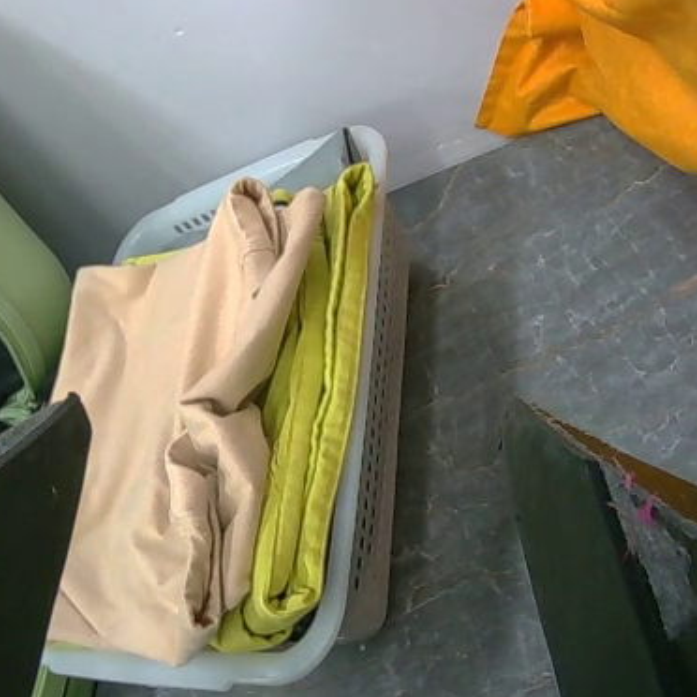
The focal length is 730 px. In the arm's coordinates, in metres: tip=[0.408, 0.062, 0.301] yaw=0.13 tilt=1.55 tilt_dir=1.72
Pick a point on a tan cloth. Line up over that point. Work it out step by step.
Tan cloth: pixel (171, 341)
Going straight down, the gripper lands at: (670, 679)
Error right in the image ≈ -0.216 m
Error up in the image ≈ 0.209 m
Image right, in the arm's axes = (cos(yaw), sin(yaw)) = (cos(0.13), sin(0.13)) = (0.992, 0.130)
Image up, in the arm's axes = (-sin(yaw), cos(yaw)) = (-0.130, 0.992)
Move = error right × image right + error up × image up = -0.216 × (0.992, 0.130) + 0.209 × (-0.130, 0.992) = (-0.241, 0.179) m
New position = tip + move = (0.408, 0.062) + (-0.241, 0.179) = (0.167, 0.241) m
Distance to move = √((-0.241)² + 0.179²) = 0.300 m
Already lined up (within 0.02 m)? 0.300 ≥ 0.02, so no
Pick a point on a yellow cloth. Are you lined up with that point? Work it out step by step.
Yellow cloth: pixel (310, 407)
Going straight down, the gripper lands at: (670, 679)
Error right in the image ≈ -0.108 m
Error up in the image ≈ 0.121 m
Image right, in the arm's axes = (cos(yaw), sin(yaw)) = (cos(0.13), sin(0.13)) = (0.992, 0.130)
Image up, in the arm's axes = (-sin(yaw), cos(yaw)) = (-0.130, 0.992)
Move = error right × image right + error up × image up = -0.108 × (0.992, 0.130) + 0.121 × (-0.130, 0.992) = (-0.123, 0.106) m
New position = tip + move = (0.408, 0.062) + (-0.123, 0.106) = (0.285, 0.168) m
Distance to move = √((-0.123)² + 0.106²) = 0.162 m
Lined up (within 0.02 m)? 0.162 ≥ 0.02, so no
